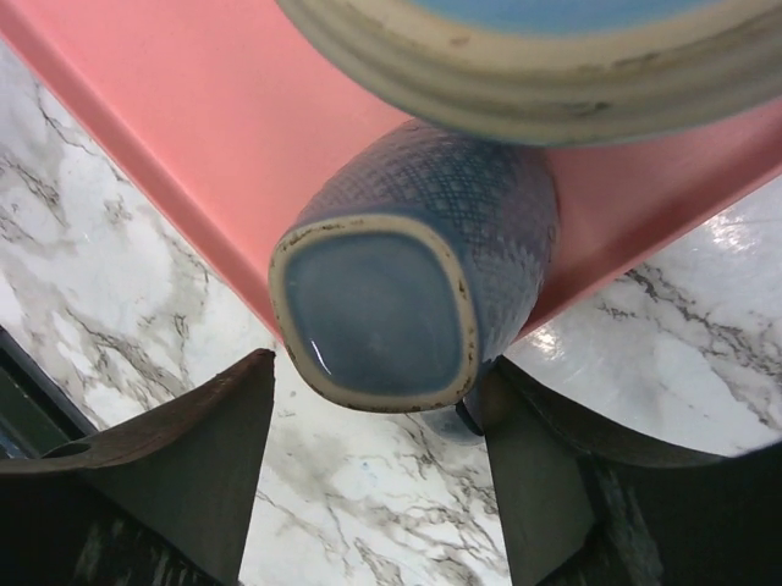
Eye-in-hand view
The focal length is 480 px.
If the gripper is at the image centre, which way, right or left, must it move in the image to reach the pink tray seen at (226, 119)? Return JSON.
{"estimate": "left"}
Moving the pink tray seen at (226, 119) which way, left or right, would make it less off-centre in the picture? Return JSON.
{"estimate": "right"}
